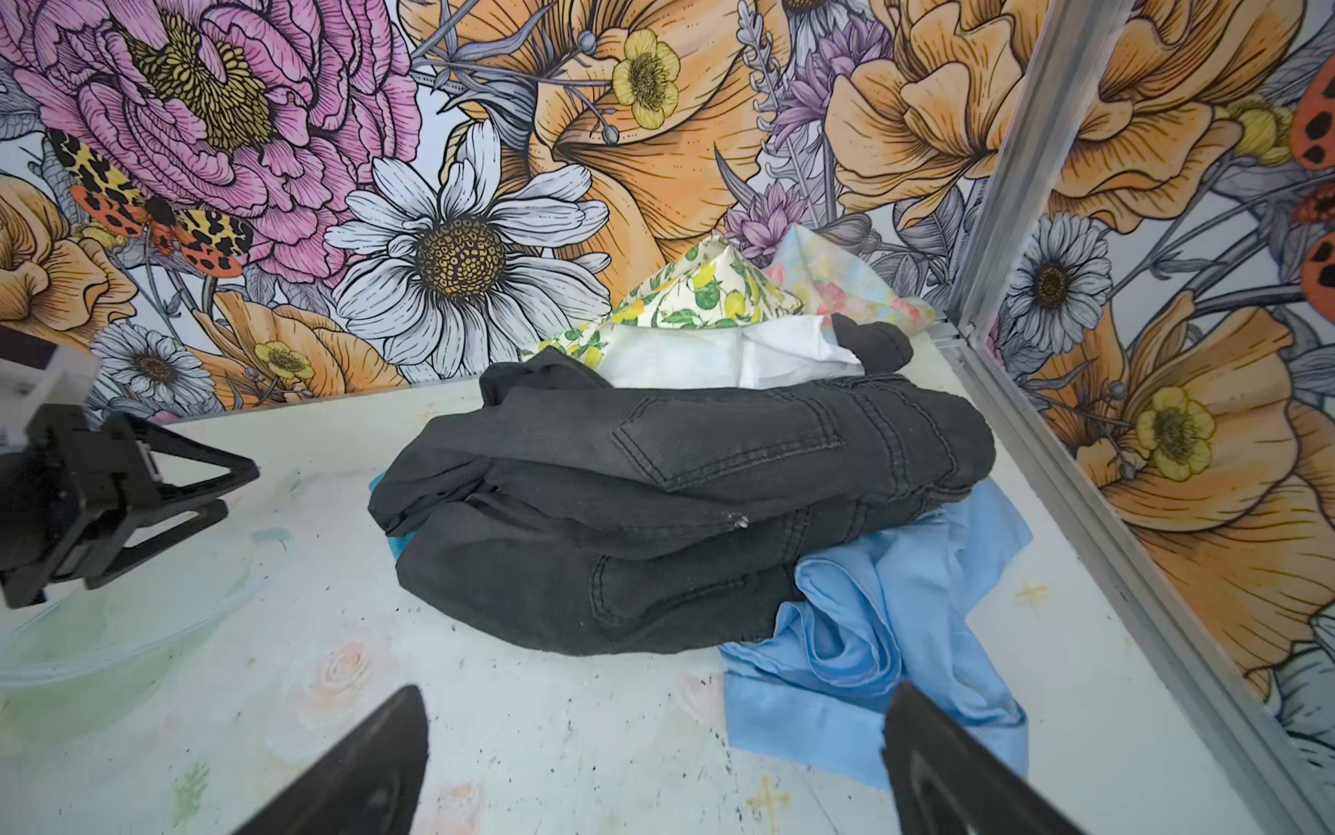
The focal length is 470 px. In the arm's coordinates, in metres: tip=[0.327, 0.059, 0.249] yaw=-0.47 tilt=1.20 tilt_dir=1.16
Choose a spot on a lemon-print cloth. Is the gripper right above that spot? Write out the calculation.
Lemon-print cloth: at (711, 291)
Where the gripper would land: (712, 826)
Gap right in the picture ≈ 0.034 m
Gap up in the picture ≈ 0.300 m
Picture right, in the arm's axes = (cos(yaw), sin(yaw)) = (cos(-0.47), sin(-0.47)) = (0.892, -0.453)
Picture up, in the arm's axes = (-sin(yaw), cos(yaw)) = (0.453, 0.892)
Move = gap right × picture right + gap up × picture up = 0.034 × (0.892, -0.453) + 0.300 × (0.453, 0.892) = (0.166, 0.252) m
Goal = tip + move = (0.327, 0.059) + (0.166, 0.252) = (0.493, 0.311) m
Distance to move = √(0.166² + 0.252²) = 0.302 m
Lined up (within 0.02 m)? 0.302 ≥ 0.02, so no
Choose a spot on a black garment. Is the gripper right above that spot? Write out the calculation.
Black garment: at (614, 517)
Where the gripper would land: (712, 826)
Gap right in the picture ≈ -0.042 m
Gap up in the picture ≈ 0.132 m
Picture right, in the arm's axes = (cos(yaw), sin(yaw)) = (cos(-0.47), sin(-0.47)) = (0.892, -0.453)
Picture up, in the arm's axes = (-sin(yaw), cos(yaw)) = (0.453, 0.892)
Move = gap right × picture right + gap up × picture up = -0.042 × (0.892, -0.453) + 0.132 × (0.453, 0.892) = (0.022, 0.137) m
Goal = tip + move = (0.327, 0.059) + (0.022, 0.137) = (0.349, 0.196) m
Distance to move = √(0.022² + 0.137²) = 0.139 m
Lined up (within 0.02 m)? 0.139 ≥ 0.02, so no
